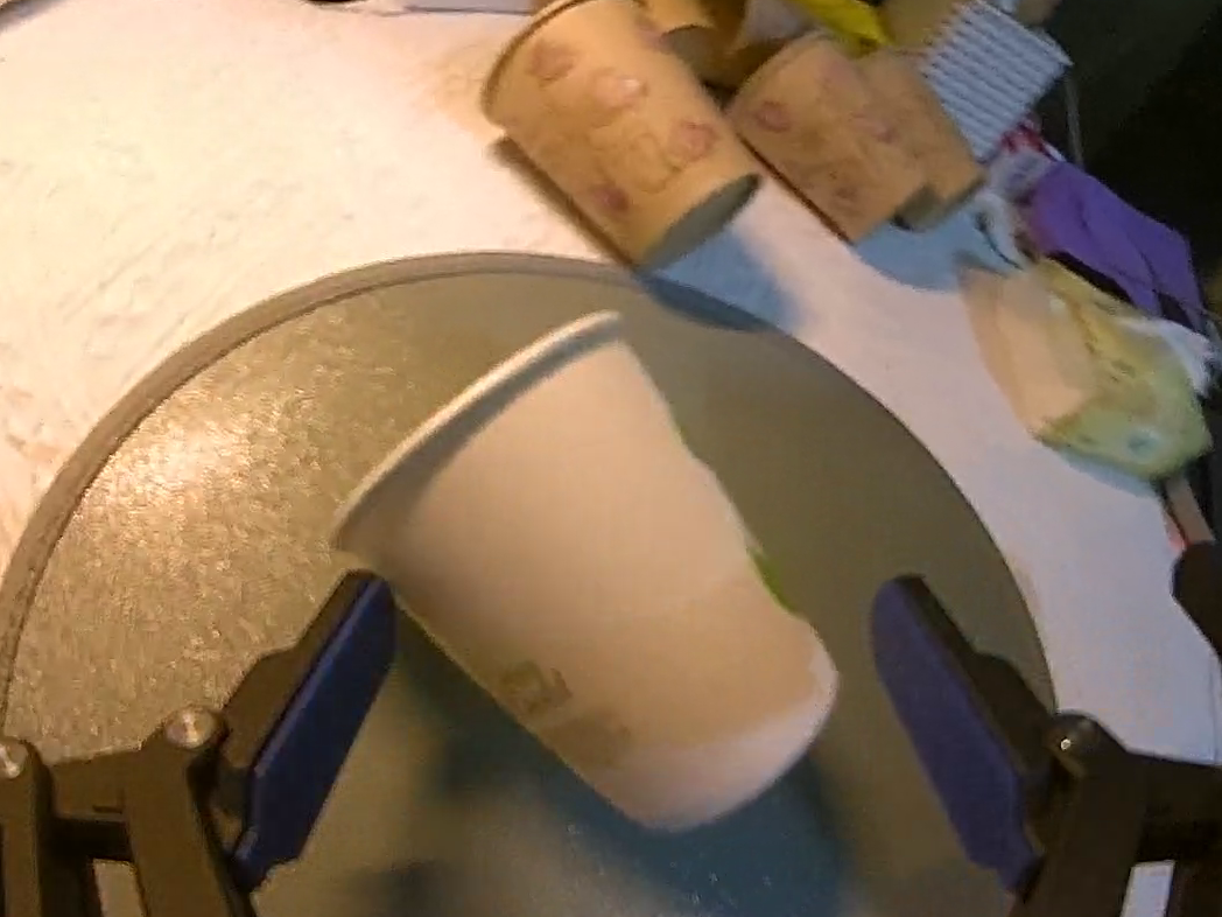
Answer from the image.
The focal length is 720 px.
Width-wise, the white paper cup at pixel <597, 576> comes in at 5.5cm.
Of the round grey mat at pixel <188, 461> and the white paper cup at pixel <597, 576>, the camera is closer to the white paper cup.
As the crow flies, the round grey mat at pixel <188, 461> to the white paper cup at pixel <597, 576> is 10.5cm.
